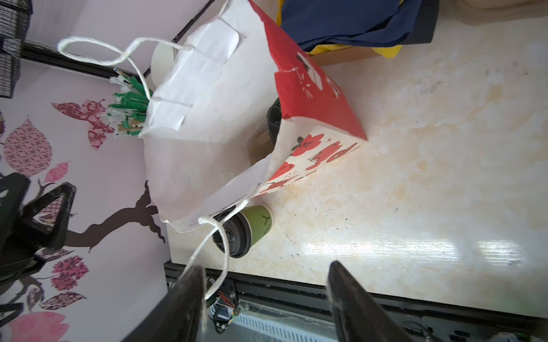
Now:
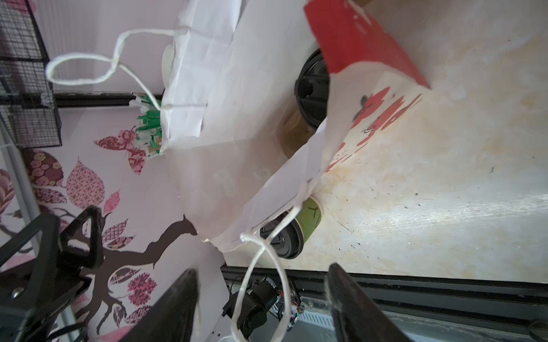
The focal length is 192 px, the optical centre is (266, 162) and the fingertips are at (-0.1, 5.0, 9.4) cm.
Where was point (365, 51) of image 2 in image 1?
[306, 110]
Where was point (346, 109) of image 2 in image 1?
[288, 142]
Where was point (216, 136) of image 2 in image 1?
[193, 133]
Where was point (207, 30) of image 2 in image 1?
[207, 52]
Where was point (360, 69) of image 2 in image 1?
[301, 121]
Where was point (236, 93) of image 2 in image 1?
[219, 102]
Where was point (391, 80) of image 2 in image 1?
[324, 130]
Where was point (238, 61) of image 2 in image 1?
[226, 79]
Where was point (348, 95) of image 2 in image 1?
[290, 133]
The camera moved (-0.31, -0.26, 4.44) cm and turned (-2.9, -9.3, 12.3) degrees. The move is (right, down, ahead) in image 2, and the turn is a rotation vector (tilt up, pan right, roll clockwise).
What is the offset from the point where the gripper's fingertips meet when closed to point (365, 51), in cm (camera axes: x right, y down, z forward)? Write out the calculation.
In image 1: (306, 110)
Lens distortion: small
Without the rotation = (306, 110) rotated by (2.9, 9.3, -12.3) degrees = (327, 86)
Shift in x = 327 - 365 = -38 px
Pixels from centre = 327 - 266 = 61 px
Depth = (focal length · move right - pixels from centre · move ahead) / shift = (192 · (-0.31) - 61 · 4.44) / (-38) = (-59.52 - 270.84) / (-38) = -330.36 / (-38) = 8.7 cm
Right of the camera ≈ 4.5 cm
Down from the camera ≈ -4.7 cm
From the fingertips = (right, down, depth) - fingertips = (4.5, -4.7, 8.7) - (-0.1, 5.0, 9.4) = (4.6, -9.7, -0.7) cm
Would closing now pinch that exact spot? no
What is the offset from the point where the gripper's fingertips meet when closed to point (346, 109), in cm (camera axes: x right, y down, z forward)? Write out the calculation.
In image 1: (288, 142)
Lens distortion: small
Without the rotation = (288, 142) rotated by (2.9, 9.3, -12.3) degrees = (314, 124)
Shift in x = 314 - 346 = -32 px
Pixels from centre = 314 - 266 = 48 px
Depth = (focal length · move right - pixels from centre · move ahead) / shift = (192 · (-0.31) - 48 · 4.44) / (-32) = (-59.52 - 213.12) / (-32) = -272.64 / (-32) = 8.5 cm
Right of the camera ≈ 3.5 cm
Down from the camera ≈ -2.2 cm
From the fingertips = (right, down, depth) - fingertips = (3.5, -2.2, 8.5) - (-0.1, 5.0, 9.4) = (3.6, -7.2, -0.9) cm
Would closing now pinch that exact spot? no
